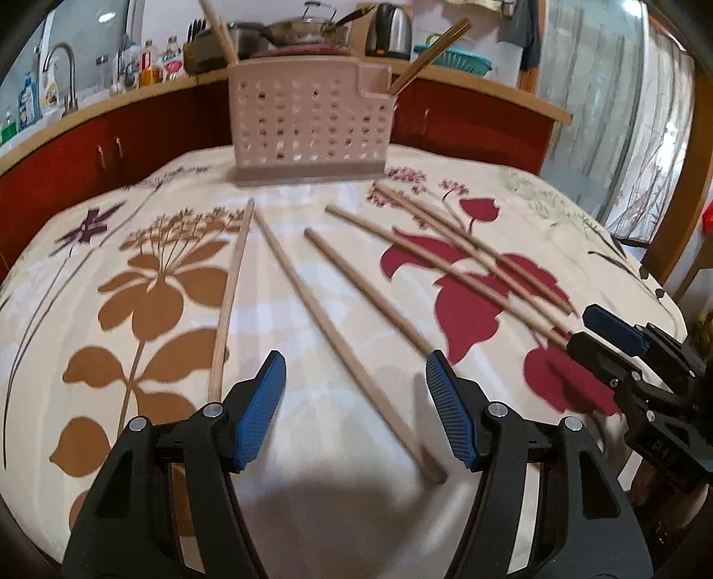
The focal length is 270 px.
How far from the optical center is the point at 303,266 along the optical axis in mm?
187

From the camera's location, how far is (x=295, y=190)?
0.28m

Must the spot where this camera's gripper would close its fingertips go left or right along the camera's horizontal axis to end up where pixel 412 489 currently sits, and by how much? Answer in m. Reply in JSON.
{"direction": "right", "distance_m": 0.023}

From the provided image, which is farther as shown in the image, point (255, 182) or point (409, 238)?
point (255, 182)

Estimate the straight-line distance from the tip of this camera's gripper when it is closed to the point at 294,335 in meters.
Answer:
0.04

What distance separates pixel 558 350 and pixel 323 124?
0.968 feet

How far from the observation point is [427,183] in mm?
329

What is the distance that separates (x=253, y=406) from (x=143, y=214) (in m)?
0.29

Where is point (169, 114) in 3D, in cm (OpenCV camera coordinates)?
(-59.0, -54.5, 58.1)

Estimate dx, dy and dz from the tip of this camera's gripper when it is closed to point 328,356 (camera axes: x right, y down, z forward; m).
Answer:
(-0.014, 0.000, 0.006)

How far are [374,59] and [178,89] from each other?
2.030 feet

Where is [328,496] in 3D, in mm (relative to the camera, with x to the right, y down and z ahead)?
(-12, 83, 86)

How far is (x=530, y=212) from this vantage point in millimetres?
311

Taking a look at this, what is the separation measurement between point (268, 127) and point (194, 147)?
775 millimetres

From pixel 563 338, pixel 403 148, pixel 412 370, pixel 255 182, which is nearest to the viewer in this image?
pixel 412 370

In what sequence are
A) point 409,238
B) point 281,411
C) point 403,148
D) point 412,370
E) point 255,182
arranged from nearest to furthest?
point 281,411 → point 412,370 → point 409,238 → point 255,182 → point 403,148

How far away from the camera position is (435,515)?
8.0 cm

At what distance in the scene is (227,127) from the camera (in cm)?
72.4

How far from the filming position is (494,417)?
0.226 feet

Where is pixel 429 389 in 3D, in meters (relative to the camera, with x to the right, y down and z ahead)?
(0.032, 0.046, 0.114)

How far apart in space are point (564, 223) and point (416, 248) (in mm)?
280

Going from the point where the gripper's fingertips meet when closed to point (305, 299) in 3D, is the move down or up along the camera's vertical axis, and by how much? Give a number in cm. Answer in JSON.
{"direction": "up", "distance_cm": 2.7}

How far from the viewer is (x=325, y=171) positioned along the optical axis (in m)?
0.29

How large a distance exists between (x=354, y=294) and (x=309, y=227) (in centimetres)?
8.6

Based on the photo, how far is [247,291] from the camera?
0.17 m

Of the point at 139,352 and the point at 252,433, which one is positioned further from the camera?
the point at 139,352

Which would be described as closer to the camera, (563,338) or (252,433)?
(252,433)
